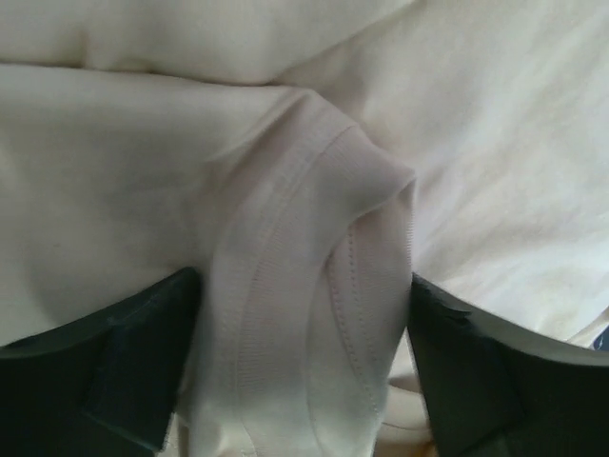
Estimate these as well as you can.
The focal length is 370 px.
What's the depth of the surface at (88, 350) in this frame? About 7.7 cm
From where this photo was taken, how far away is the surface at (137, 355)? About 9.7 cm
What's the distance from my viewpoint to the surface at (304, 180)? About 11.3 cm
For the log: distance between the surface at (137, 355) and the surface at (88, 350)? About 2.2 cm
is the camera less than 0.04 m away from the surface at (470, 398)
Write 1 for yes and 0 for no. 0
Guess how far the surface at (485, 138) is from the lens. About 12.4 cm
